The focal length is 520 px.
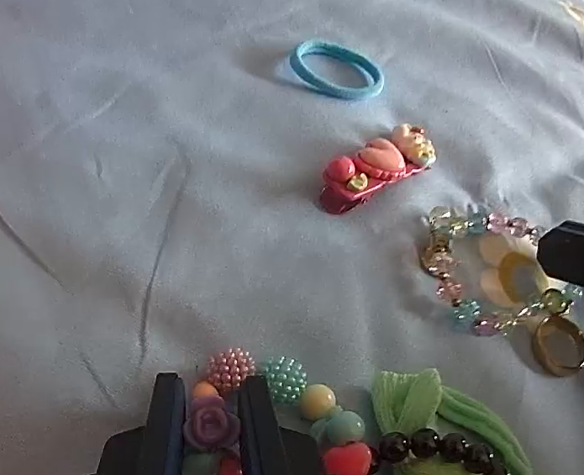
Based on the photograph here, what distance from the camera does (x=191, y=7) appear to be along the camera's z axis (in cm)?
22.1

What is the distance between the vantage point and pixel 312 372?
0.14 metres

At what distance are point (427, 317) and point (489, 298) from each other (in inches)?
1.13

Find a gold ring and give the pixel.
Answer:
(560,354)

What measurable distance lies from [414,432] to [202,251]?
0.269 ft

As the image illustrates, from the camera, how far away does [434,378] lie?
127 mm

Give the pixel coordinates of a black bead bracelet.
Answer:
[451, 448]

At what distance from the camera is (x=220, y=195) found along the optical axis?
0.564 ft

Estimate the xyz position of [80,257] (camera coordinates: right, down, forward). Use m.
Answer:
(-0.063, 0.006, 0.146)

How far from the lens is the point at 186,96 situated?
0.644 feet

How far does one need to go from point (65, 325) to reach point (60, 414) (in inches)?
1.02

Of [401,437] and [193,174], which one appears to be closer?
[401,437]

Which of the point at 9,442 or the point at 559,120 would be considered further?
the point at 559,120

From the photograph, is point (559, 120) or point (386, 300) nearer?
point (386, 300)

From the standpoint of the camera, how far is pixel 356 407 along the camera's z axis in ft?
0.45

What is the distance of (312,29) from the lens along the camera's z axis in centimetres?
23.2

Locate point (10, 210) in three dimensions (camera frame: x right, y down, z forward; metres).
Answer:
(-0.090, -0.009, 0.150)

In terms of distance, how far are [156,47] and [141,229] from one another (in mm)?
96

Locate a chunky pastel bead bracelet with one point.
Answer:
(283, 379)

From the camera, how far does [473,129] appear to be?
0.22 m
